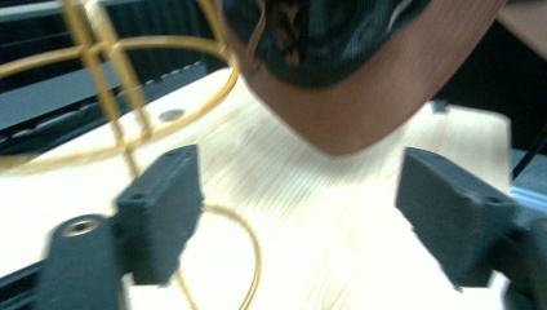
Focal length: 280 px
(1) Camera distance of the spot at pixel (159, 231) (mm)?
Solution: That's 70 mm.
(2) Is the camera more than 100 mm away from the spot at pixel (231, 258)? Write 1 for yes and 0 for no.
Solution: 1
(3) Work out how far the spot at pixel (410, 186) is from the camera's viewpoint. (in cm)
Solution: Around 9.2 cm.
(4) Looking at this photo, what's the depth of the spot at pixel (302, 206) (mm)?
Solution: Estimated at 317 mm.
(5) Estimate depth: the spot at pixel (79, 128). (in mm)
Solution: Somewhere near 1763 mm.
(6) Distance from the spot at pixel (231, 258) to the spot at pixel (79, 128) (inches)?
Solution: Estimated: 76.1 in.
